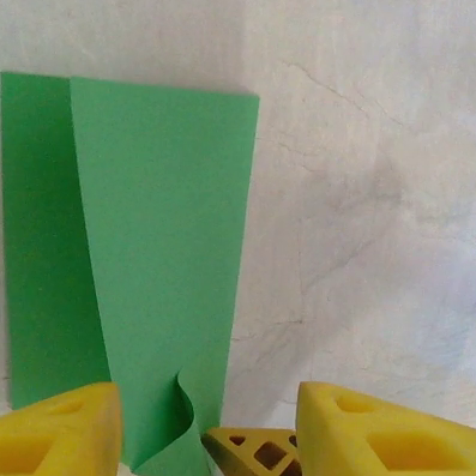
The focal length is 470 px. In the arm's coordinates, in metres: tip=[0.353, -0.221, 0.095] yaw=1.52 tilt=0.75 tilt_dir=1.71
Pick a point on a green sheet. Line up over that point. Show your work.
Green sheet: pixel (121, 278)
Where the gripper would land: (44, 289)
Offset right in the image ≈ 0.026 m
Offset up in the image ≈ -0.003 m
Image right, in the arm's axes = (cos(yaw), sin(yaw)) = (cos(1.52), sin(1.52)) = (0.051, 0.999)
Image up, in the arm's axes = (-sin(yaw), cos(yaw)) = (-0.999, 0.051)
Move = offset right · image right + offset up · image up = 0.026 · (0.051, 0.999) + (-0.003) · (-0.999, 0.051) = (0.004, 0.026) m
Goal = tip + move = (0.353, -0.221) + (0.004, 0.026) = (0.357, -0.195) m
Length of the move = √(0.004² + 0.026²) = 0.026 m
Lined up before moving (within 0.02 m)? 0.026 ≥ 0.02, so no
